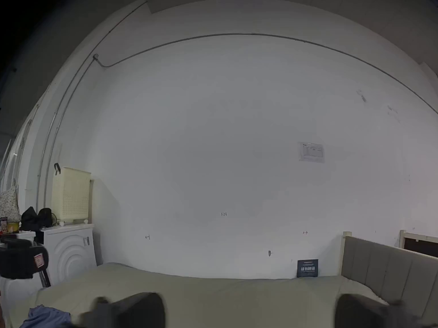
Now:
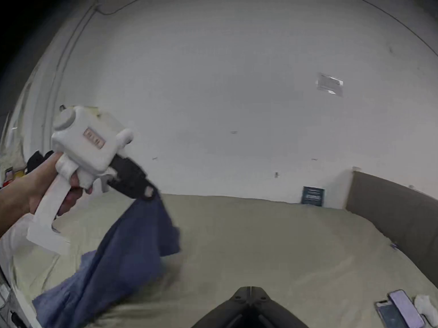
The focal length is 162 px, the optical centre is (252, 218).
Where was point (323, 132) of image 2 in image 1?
[310, 203]
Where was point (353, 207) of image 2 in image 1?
[348, 272]
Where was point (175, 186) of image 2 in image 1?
[168, 267]
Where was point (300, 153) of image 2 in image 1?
[291, 228]
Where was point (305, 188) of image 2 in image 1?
[299, 262]
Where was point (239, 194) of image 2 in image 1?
[234, 275]
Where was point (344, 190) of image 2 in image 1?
[337, 255]
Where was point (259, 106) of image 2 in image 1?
[247, 185]
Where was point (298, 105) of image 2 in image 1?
[284, 179]
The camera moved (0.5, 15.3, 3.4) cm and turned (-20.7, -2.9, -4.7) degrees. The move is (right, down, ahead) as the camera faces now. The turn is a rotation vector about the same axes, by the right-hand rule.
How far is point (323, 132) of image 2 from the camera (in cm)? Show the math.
In image 1: (310, 203)
Lens distortion: too large to triangulate
Estimated depth ≈ 100.5 cm
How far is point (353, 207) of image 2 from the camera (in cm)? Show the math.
In image 1: (348, 272)
Lens distortion: too large to triangulate
Estimated depth ≈ 101.2 cm
